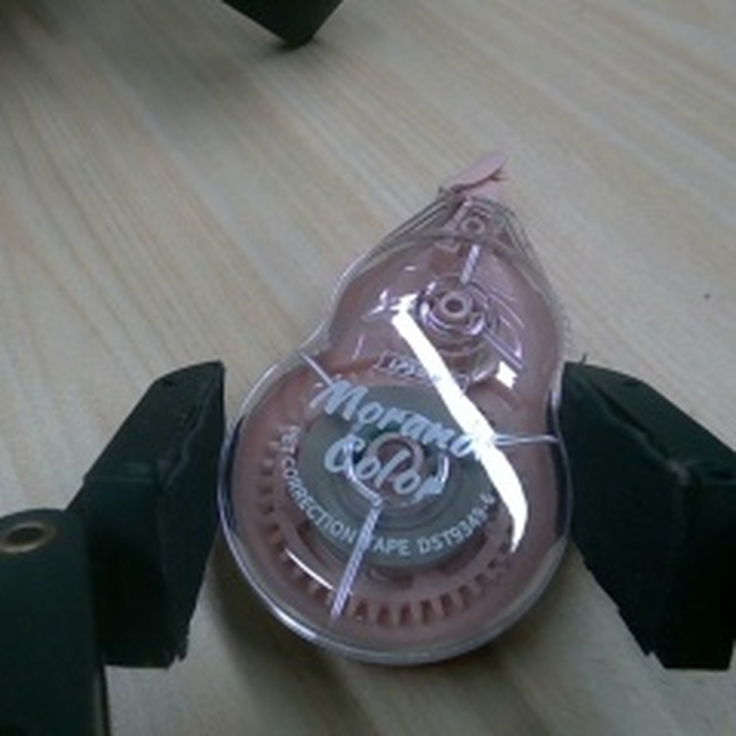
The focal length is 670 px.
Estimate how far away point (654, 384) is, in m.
0.119
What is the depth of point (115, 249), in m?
0.140
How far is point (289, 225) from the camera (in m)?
0.141
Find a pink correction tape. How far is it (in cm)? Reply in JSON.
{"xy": [394, 489], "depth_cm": 8.3}
